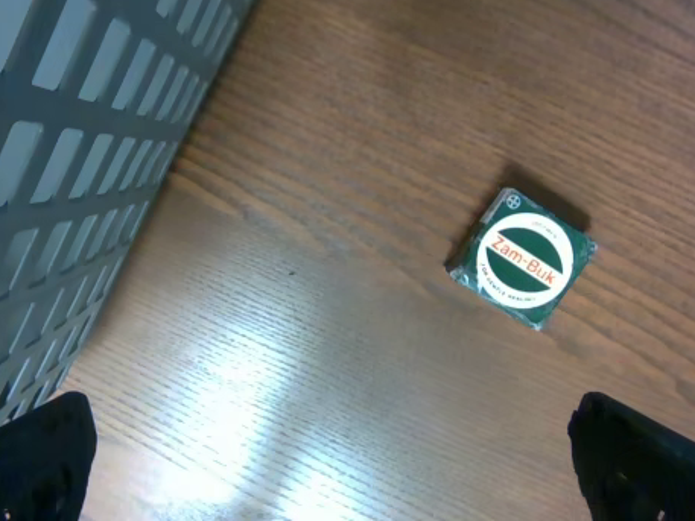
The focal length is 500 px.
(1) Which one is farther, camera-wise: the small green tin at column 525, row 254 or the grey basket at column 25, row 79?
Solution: the small green tin
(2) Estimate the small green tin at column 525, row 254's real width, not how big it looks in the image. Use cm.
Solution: 6.5 cm
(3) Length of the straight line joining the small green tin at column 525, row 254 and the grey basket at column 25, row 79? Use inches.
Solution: 10.1 in
